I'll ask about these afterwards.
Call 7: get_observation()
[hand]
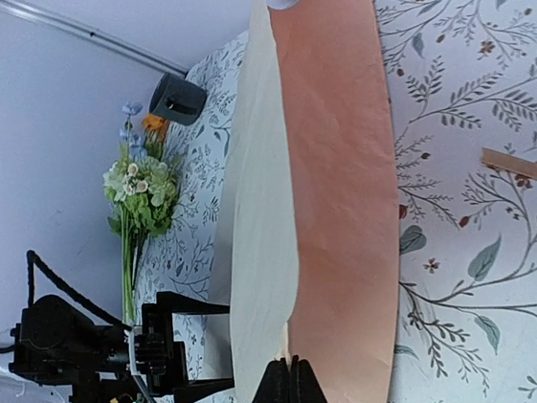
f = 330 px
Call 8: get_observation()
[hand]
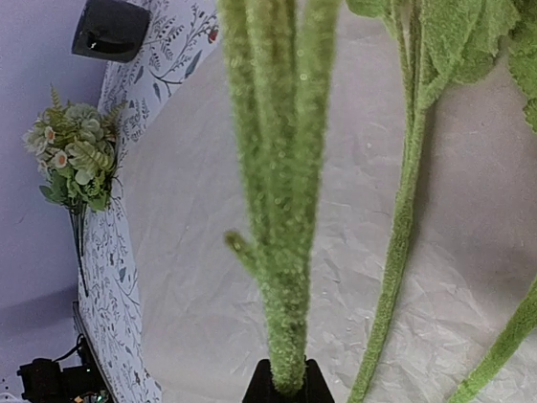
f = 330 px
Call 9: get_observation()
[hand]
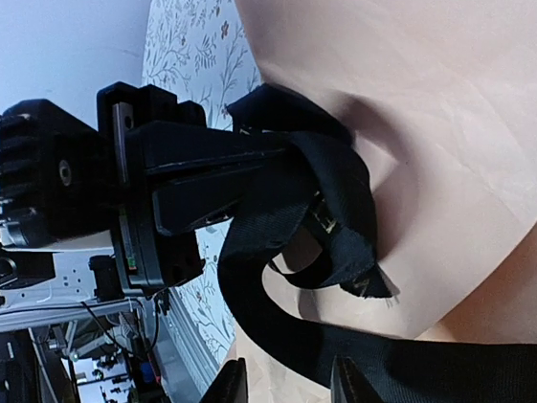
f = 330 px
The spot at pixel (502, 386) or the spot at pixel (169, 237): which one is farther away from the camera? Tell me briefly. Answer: The spot at pixel (169, 237) is farther.
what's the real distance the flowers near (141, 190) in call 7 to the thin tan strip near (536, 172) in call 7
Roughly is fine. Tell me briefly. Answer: Somewhere around 55 cm.
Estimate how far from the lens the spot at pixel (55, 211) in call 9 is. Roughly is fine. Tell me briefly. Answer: That's 7 cm.
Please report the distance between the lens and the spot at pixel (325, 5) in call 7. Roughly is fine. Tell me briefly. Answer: It's about 34 cm away.
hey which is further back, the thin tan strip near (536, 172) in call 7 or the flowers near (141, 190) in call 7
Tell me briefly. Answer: The farther one is the flowers.
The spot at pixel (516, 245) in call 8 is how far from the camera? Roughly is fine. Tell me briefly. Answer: Close to 9 cm.
